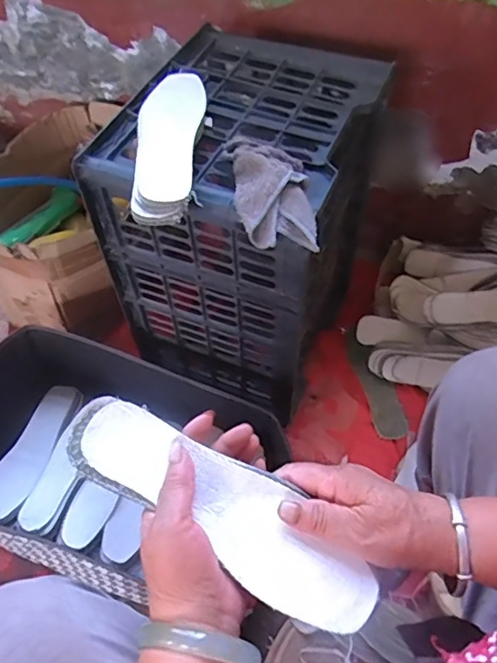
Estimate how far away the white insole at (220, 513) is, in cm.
35.3
